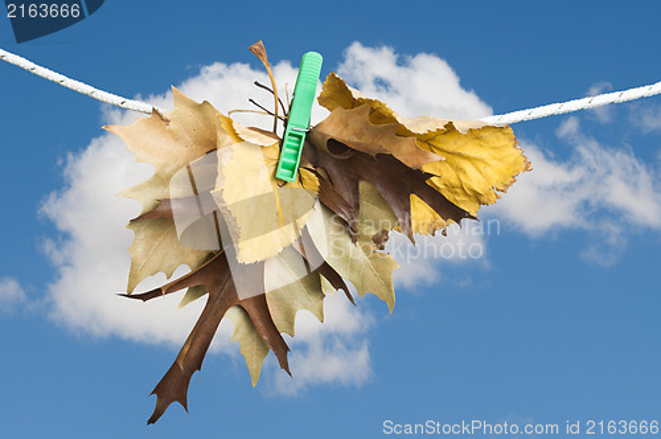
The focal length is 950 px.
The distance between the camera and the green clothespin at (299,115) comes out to fifty-one centimetres.
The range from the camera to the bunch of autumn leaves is fifty centimetres.
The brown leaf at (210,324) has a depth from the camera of fifty-three centimetres.
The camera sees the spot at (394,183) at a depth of fifty-two centimetres.
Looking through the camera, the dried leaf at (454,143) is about fifty-four centimetres away.
